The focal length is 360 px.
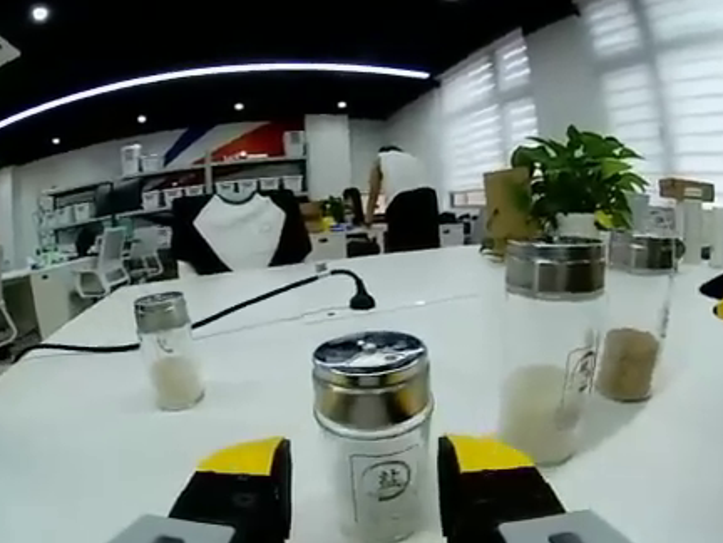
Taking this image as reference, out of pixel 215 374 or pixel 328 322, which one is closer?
pixel 215 374

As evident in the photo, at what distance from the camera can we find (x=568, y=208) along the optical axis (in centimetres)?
76.7

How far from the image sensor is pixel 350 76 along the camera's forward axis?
4.365 meters

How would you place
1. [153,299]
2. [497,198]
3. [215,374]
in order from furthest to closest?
[497,198]
[215,374]
[153,299]

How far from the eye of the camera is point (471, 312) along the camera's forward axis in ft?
1.502

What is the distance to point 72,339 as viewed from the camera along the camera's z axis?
40.1cm

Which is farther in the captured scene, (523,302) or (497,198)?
(497,198)

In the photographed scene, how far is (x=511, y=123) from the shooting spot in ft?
9.726

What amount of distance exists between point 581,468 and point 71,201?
240.97 inches

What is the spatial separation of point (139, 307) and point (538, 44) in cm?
337.4

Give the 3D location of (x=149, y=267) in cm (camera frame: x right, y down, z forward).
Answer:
(-253.1, -7.0, 366.8)

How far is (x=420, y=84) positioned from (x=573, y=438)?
4956 mm

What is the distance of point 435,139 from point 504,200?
3.747 m

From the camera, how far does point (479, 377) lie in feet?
0.891

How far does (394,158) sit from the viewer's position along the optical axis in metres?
2.668

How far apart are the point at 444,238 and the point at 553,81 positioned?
179.2cm

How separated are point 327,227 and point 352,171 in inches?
106.79

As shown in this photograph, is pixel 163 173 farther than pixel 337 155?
No

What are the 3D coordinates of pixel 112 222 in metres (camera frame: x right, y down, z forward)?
(-2.500, -0.518, 2.878)

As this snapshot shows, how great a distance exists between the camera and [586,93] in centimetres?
202.8

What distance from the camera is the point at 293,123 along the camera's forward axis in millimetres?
4995

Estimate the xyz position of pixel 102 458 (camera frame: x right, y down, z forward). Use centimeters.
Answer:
(-17.6, 12.3, 16.4)

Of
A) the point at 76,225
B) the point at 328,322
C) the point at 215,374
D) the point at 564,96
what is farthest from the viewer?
the point at 76,225
